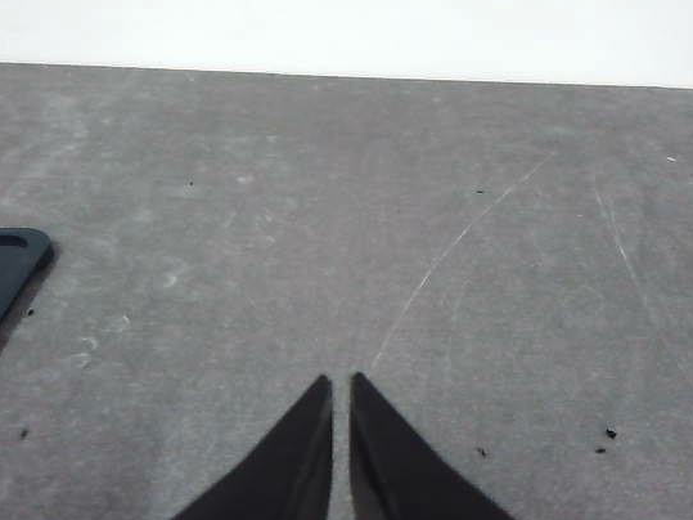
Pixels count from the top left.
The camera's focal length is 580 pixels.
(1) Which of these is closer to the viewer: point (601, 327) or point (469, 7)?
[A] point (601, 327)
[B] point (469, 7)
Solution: A
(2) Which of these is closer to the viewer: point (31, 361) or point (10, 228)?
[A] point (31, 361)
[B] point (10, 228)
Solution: A
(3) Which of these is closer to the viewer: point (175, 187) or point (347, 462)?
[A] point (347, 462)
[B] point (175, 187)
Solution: A
